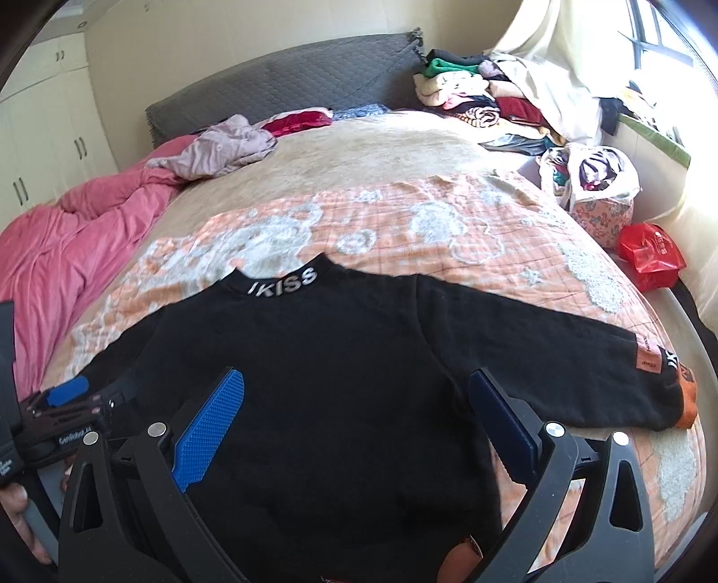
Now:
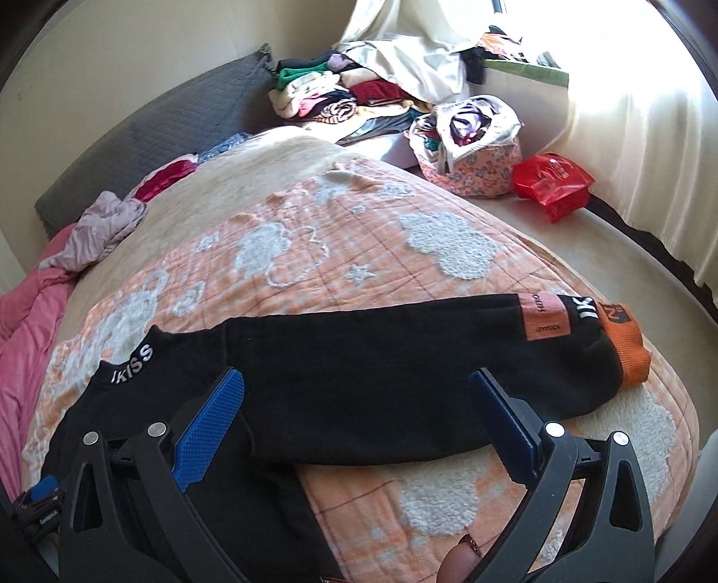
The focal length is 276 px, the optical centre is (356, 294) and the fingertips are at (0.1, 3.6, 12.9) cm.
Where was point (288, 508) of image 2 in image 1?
[478, 447]
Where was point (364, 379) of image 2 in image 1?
[539, 358]
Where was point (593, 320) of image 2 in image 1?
[674, 370]
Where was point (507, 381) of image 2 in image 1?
[622, 389]
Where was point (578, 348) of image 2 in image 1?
[663, 384]
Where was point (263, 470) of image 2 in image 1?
[461, 410]
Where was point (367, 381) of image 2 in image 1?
[542, 360]
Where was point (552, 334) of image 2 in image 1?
[650, 369]
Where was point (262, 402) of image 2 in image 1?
[456, 354]
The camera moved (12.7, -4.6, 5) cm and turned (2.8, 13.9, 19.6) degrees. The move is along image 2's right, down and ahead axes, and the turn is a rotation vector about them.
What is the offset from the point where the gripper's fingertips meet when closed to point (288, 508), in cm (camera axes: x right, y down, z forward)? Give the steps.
In image 1: (478, 447)
Lens distortion: too large to triangulate
Depth ~ 13.4 cm
Right of the camera ~ -4.4 cm
Down from the camera ~ 13.9 cm
From the fingertips = (right, down, depth) - fingertips = (-4.4, 13.9, 13.4) - (0.1, 3.6, 12.9) = (-4.5, 10.3, 0.5) cm
Would closing now pinch that exact spot? no
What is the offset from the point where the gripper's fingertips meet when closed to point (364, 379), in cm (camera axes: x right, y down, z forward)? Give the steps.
In image 1: (539, 358)
Lens distortion: too large to triangulate
Depth ~ 20.5 cm
Right of the camera ~ 0.6 cm
Down from the camera ~ 6.6 cm
From the fingertips = (right, down, depth) - fingertips = (0.6, 6.6, 20.5) - (0.1, 3.6, 12.9) = (0.5, 3.0, 7.6) cm
Would closing now pinch that exact spot? no
